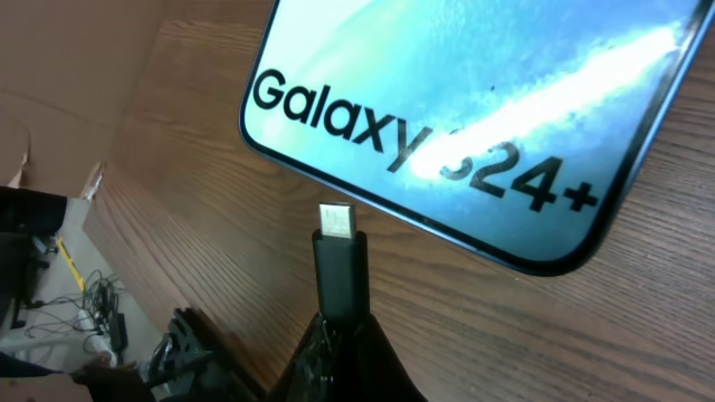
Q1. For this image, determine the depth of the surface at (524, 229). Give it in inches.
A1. 2.8 inches.

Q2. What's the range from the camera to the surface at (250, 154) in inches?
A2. 17.5 inches.

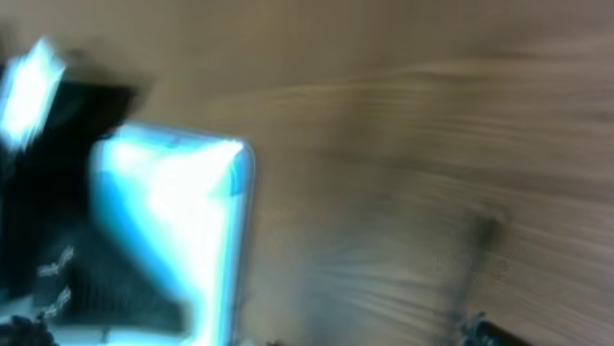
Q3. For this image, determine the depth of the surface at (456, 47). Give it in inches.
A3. 11.9 inches.

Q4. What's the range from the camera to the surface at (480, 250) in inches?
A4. 11.6 inches.

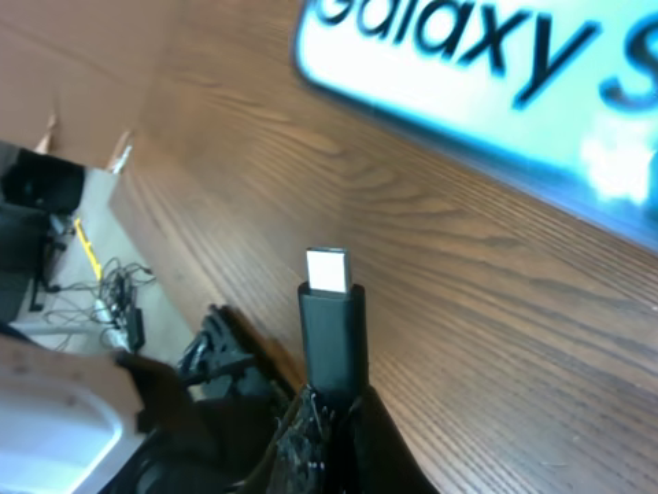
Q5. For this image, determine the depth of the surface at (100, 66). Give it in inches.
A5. 26.5 inches.

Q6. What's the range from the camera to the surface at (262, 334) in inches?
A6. 17.2 inches.

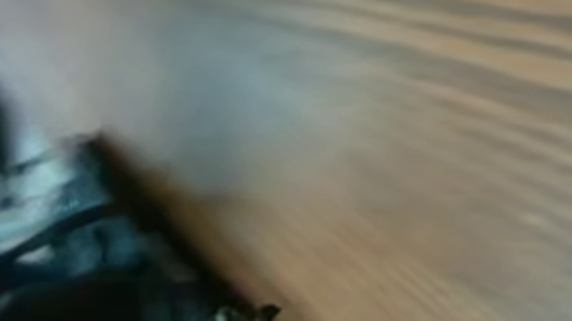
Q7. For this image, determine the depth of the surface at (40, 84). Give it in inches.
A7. 22.8 inches.

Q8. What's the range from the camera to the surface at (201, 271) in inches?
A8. 14.6 inches.

